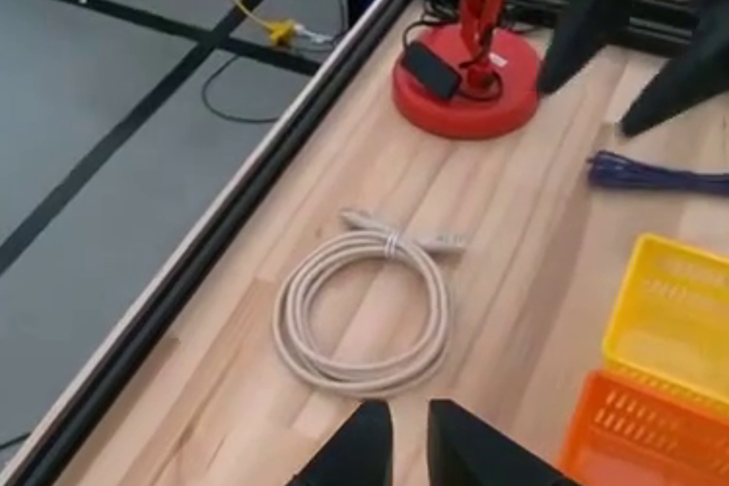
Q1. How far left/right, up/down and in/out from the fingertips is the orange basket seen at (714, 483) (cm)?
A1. right by 23.0, down by 18.8, forward by 26.2

